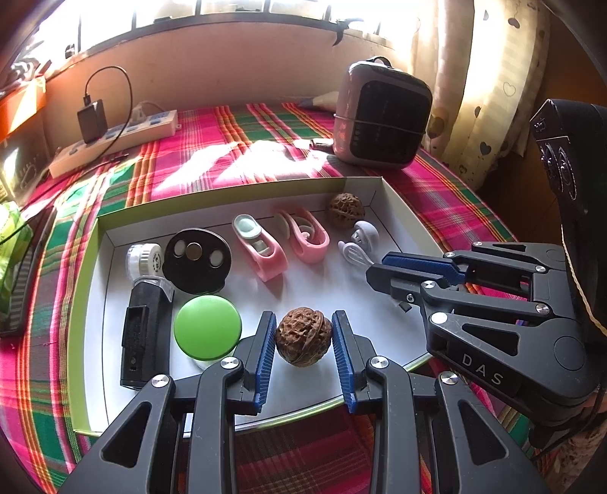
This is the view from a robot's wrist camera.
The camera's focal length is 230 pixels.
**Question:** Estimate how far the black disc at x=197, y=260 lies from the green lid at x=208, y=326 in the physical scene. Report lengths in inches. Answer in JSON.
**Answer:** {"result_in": 2.0}

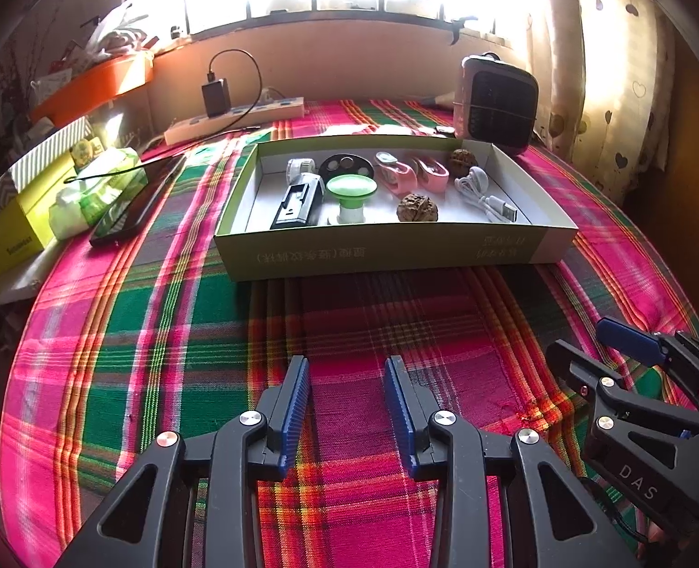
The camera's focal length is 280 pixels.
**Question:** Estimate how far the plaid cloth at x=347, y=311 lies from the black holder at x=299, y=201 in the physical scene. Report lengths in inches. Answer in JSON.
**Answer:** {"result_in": 3.3}

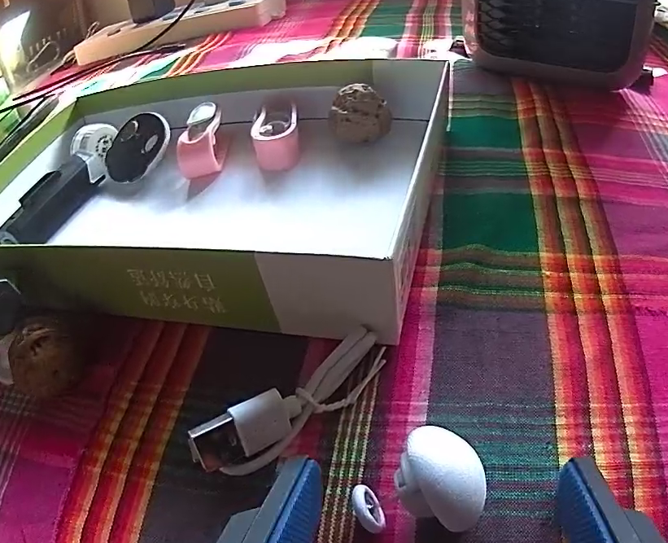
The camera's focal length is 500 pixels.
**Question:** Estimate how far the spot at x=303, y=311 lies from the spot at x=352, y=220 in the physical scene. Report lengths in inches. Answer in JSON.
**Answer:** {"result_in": 2.4}

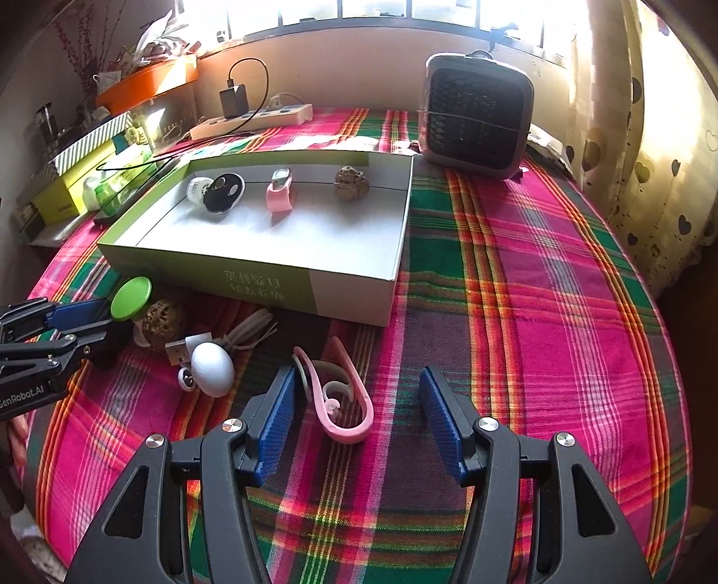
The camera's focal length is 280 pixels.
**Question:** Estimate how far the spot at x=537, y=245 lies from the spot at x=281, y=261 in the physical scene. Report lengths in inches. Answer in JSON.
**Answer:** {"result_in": 7.9}

